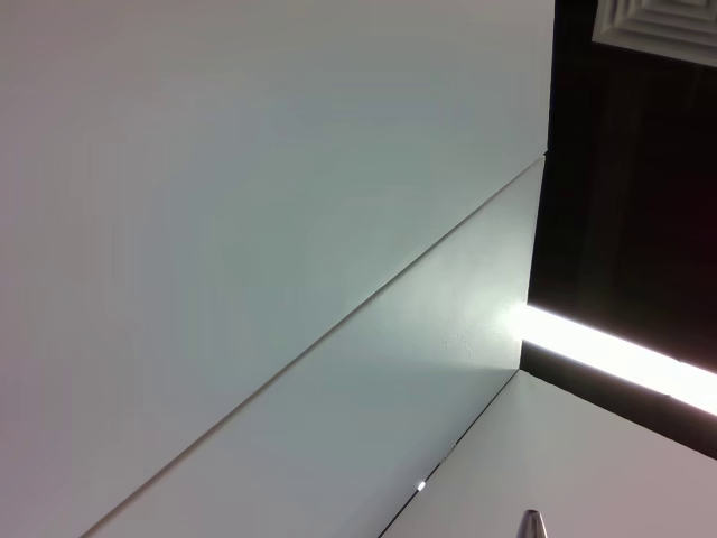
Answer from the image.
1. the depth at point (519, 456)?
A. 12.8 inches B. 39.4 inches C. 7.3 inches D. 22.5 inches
B.
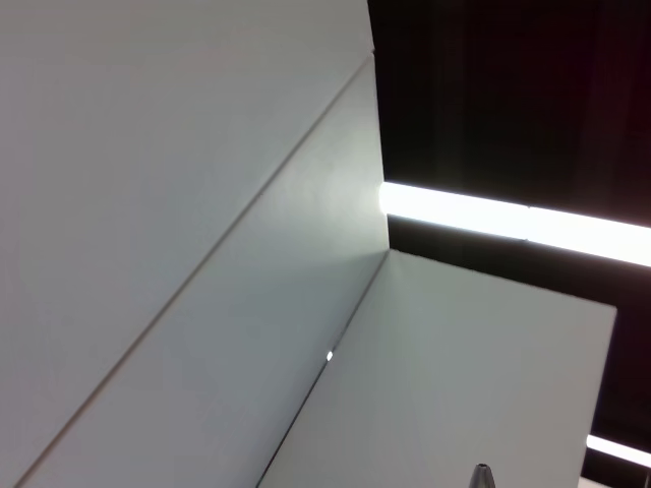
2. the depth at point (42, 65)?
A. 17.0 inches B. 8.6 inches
A.
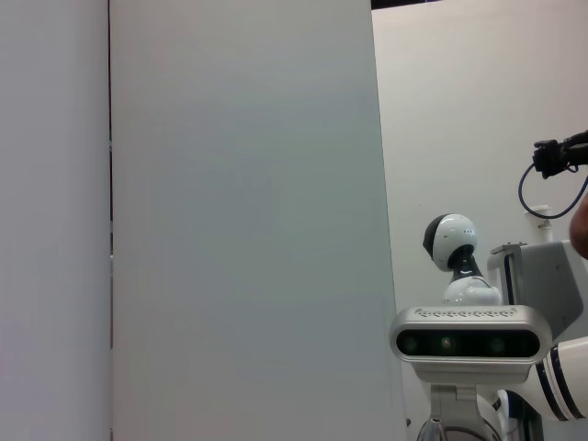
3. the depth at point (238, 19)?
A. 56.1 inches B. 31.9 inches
B.
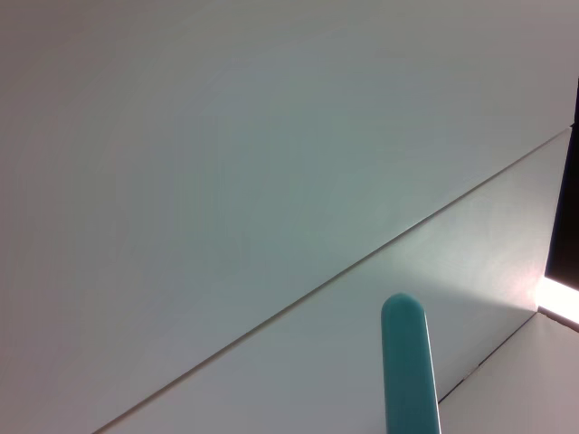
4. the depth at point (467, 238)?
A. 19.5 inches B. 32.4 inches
B.
